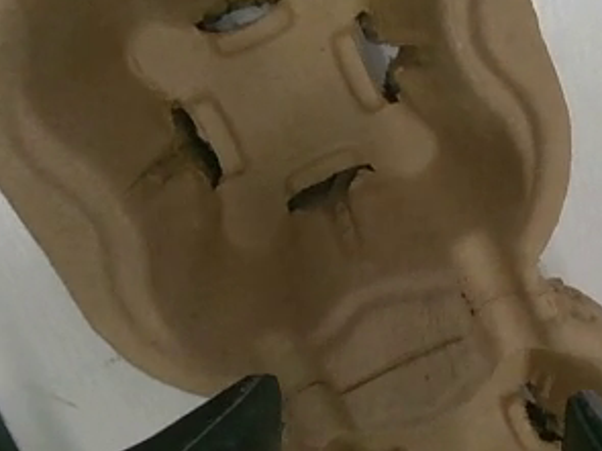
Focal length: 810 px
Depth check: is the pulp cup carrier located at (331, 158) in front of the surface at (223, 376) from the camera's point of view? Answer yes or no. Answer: No
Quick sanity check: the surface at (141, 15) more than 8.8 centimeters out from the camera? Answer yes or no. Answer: Yes
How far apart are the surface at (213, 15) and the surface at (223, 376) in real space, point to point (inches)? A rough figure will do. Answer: The distance is about 3 inches.
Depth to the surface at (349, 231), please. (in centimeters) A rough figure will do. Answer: Depth: 18 centimeters.
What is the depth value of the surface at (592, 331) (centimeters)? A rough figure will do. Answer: Approximately 17 centimeters.
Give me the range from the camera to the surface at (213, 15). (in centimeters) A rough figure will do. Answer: Somewhere near 19 centimeters.
